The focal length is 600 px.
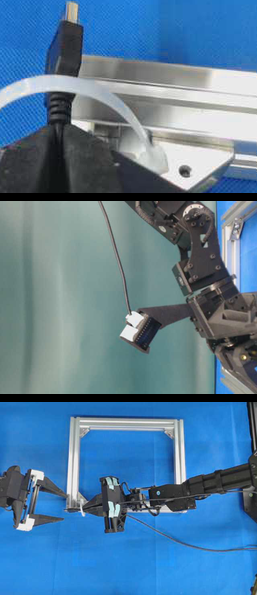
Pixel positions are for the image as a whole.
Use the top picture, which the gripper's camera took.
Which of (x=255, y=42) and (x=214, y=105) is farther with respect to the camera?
(x=255, y=42)

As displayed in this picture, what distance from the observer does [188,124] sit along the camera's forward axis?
7.35 inches

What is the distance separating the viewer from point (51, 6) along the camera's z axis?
241 mm

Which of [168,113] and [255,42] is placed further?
[255,42]

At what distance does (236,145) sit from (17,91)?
0.09 metres

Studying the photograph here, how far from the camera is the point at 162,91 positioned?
0.19 metres

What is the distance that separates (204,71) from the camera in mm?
195

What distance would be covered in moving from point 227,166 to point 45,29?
90 millimetres

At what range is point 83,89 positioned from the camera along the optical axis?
0.425ft

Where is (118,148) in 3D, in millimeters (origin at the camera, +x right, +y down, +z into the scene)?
(-3, 16, 181)

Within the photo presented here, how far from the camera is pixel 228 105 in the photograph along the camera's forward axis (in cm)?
19.1

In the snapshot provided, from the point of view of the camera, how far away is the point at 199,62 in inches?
9.12

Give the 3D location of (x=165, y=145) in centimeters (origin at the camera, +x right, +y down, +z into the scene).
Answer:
(1.1, 1.5, 18.4)

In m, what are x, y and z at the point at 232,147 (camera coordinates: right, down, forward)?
(0.032, 0.016, 0.190)

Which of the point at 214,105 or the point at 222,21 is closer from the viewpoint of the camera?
the point at 214,105

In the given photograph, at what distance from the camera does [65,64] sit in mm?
142

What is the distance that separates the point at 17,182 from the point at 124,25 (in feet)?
0.46

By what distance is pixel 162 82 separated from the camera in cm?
19.2

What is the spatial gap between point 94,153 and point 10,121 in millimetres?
88

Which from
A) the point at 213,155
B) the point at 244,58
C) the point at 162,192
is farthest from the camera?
the point at 244,58

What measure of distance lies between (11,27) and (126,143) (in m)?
0.08

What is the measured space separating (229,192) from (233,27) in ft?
0.23

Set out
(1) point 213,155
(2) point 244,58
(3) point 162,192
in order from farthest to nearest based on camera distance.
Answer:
(2) point 244,58
(1) point 213,155
(3) point 162,192
